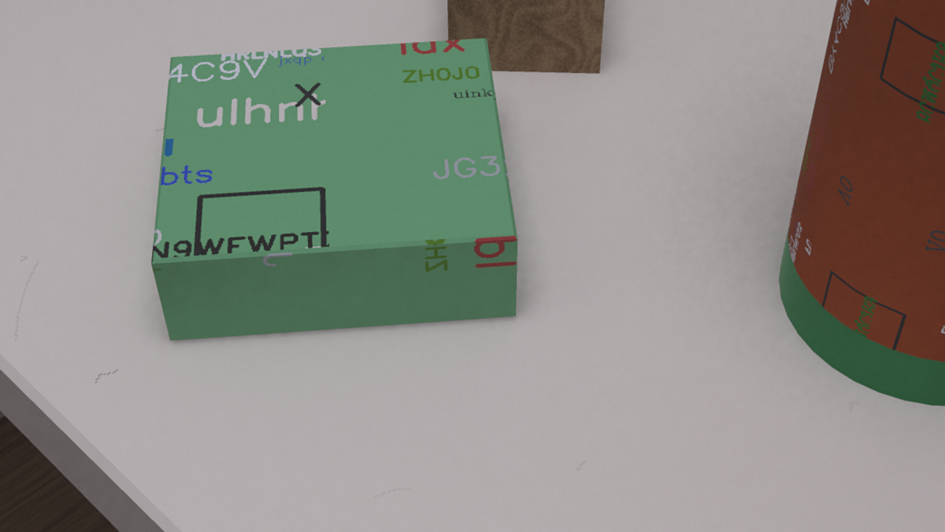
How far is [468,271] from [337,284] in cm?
3.0

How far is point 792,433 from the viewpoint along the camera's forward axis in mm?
313

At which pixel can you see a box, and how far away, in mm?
(333,191), 328 mm

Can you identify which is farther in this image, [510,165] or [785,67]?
[785,67]

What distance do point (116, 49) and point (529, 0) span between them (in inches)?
4.77

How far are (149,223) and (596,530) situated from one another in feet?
0.463

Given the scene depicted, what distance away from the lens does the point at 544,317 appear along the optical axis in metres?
0.337

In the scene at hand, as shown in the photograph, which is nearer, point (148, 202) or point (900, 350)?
point (900, 350)

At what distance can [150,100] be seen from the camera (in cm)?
39.4

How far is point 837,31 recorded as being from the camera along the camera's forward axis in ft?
0.937

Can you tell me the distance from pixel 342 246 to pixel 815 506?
116 millimetres

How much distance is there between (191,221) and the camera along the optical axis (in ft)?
1.055

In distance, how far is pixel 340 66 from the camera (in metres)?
0.360

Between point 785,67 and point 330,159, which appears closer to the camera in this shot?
point 330,159

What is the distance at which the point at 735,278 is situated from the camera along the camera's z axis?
34.6 centimetres

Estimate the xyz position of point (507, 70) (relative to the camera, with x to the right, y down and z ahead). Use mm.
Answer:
(10, -55, 401)

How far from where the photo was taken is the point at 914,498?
0.301 metres

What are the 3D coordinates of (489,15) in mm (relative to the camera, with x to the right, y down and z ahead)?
(5, -68, 388)
